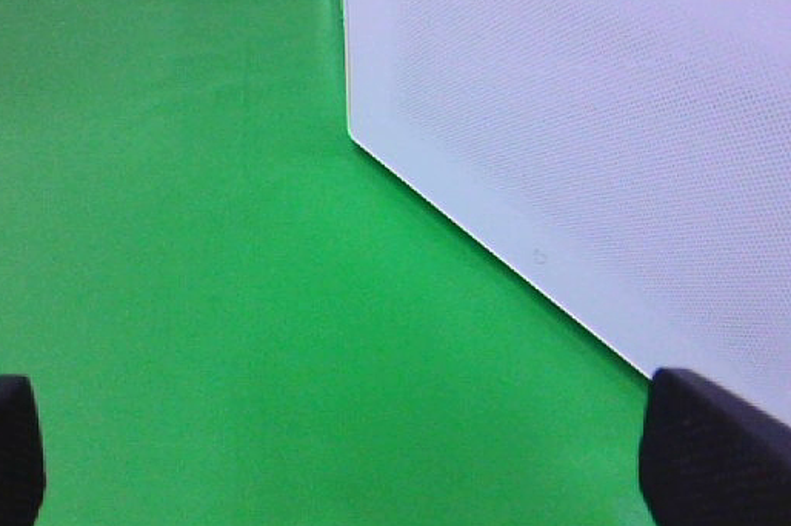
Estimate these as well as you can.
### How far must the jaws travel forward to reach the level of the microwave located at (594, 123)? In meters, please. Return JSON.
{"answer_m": 0.239}

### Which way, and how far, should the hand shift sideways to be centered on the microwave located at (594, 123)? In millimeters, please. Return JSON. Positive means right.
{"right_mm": 117}

